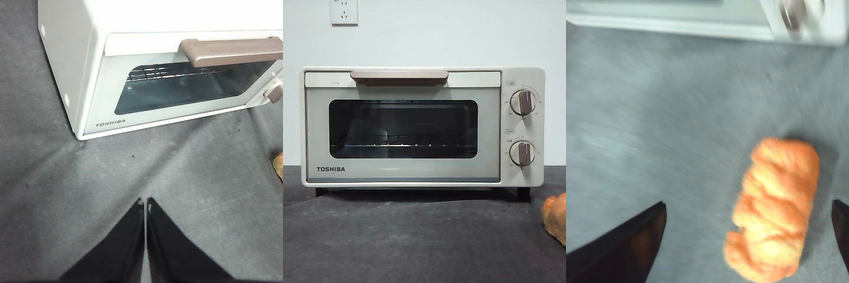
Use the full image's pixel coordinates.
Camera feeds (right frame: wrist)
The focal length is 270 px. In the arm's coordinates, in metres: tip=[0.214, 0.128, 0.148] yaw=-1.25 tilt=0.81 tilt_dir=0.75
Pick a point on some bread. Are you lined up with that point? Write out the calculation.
Bread: pixel (775, 208)
Where the gripper would land, going straight down: (793, 221)
Error right in the image ≈ -0.012 m
Error up in the image ≈ 0.009 m
Image right, in the arm's axes = (cos(yaw), sin(yaw)) = (cos(-1.25), sin(-1.25)) = (0.315, -0.949)
Image up, in the arm's axes = (-sin(yaw), cos(yaw)) = (0.949, 0.315)
Move = error right * image right + error up * image up = -0.012 * (0.315, -0.949) + 0.009 * (0.949, 0.315) = (0.005, 0.014) m
Goal = tip + move = (0.214, 0.128) + (0.005, 0.014) = (0.219, 0.142) m
Distance to move = sqrt(0.005^2 + 0.014^2) = 0.015 m
Lined up (within 0.02 m)? 0.015 < 0.02, so yes
